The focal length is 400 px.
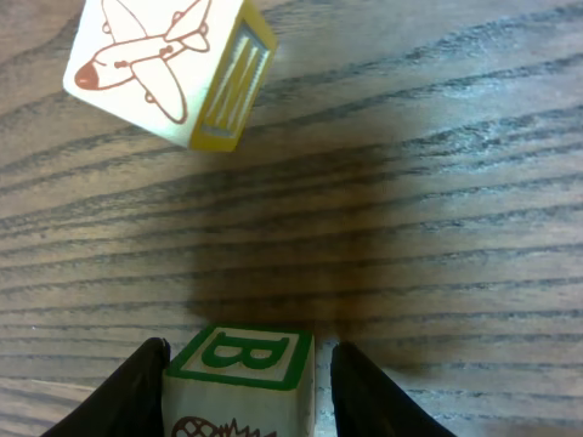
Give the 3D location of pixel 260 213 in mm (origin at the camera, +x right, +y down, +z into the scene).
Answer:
(-8, -1, 103)

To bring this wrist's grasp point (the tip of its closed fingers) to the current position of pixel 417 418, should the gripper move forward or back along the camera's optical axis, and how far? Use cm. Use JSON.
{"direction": "back", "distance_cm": 3.2}

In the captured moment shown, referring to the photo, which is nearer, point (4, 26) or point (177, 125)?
point (177, 125)

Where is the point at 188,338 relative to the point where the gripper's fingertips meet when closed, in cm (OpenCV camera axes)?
(-2.2, 0.0, 1.7)

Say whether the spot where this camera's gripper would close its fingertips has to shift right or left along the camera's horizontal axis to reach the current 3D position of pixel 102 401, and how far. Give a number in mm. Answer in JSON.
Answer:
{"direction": "left", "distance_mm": 24}

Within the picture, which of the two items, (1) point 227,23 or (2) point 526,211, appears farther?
(2) point 526,211

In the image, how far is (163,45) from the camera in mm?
71

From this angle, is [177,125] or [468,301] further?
[468,301]

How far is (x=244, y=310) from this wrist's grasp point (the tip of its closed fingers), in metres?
0.02

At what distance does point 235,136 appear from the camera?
0.10 metres

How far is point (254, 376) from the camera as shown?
0.08m

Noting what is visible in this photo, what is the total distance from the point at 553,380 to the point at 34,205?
0.485ft

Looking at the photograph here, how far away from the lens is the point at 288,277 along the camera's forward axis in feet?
0.34

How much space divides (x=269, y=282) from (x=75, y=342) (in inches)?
2.65

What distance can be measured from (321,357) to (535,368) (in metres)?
0.05

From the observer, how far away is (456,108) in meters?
0.09

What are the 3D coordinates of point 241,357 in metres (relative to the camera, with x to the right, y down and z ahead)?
(-0.011, 0.031, 0.088)

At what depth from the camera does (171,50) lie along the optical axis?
7.1cm

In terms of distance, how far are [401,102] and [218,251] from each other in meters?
0.06

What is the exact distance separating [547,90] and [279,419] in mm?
89

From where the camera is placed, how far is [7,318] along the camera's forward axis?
123mm

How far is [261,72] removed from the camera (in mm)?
95

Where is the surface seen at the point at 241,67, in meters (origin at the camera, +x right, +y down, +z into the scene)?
(-0.011, -0.032, 0.081)

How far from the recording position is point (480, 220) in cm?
9.5

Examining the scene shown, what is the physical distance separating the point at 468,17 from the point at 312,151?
0.04m
